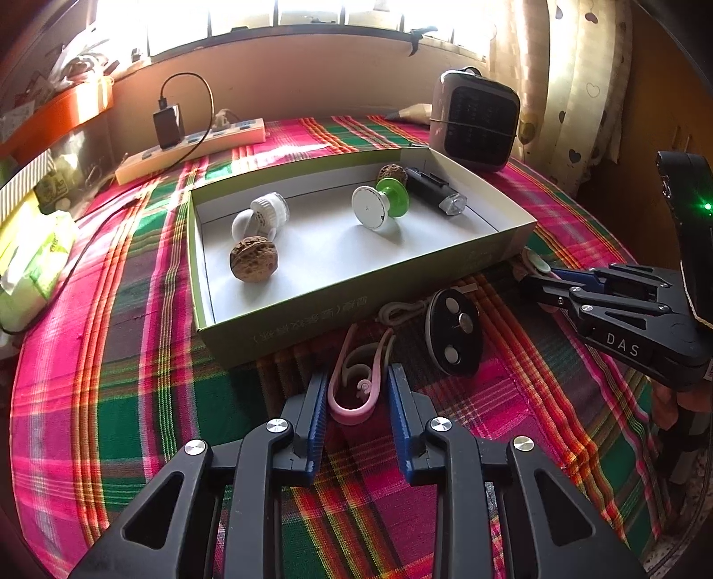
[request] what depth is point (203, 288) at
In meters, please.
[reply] 0.138 meters
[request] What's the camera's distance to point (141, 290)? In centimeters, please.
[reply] 15.4 centimeters
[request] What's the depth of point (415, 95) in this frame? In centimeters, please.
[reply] 50.5 centimeters
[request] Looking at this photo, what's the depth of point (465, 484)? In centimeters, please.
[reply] 5.2 centimeters
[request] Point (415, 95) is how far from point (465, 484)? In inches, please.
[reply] 27.9 inches
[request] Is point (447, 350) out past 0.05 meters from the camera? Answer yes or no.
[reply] yes
